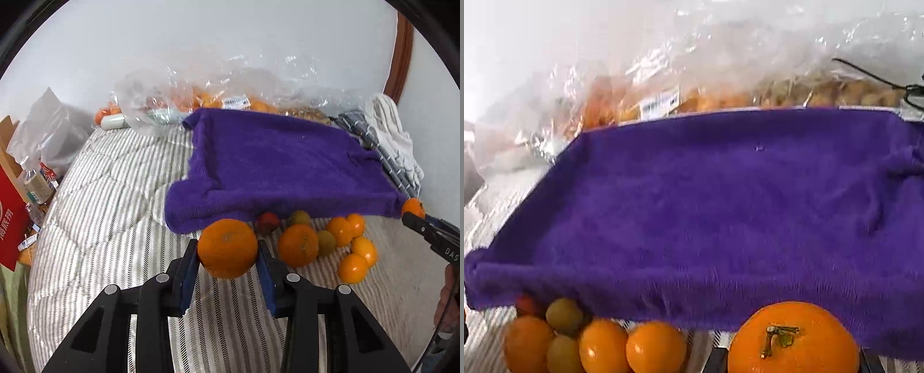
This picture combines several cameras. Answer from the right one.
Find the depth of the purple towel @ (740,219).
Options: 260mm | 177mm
260mm

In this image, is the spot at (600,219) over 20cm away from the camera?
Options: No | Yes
Yes

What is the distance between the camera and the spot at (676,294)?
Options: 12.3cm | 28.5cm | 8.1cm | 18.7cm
18.7cm

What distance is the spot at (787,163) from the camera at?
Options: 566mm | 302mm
302mm

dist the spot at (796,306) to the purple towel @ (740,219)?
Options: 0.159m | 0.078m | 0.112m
0.159m

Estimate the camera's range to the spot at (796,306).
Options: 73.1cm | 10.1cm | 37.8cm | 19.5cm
10.1cm

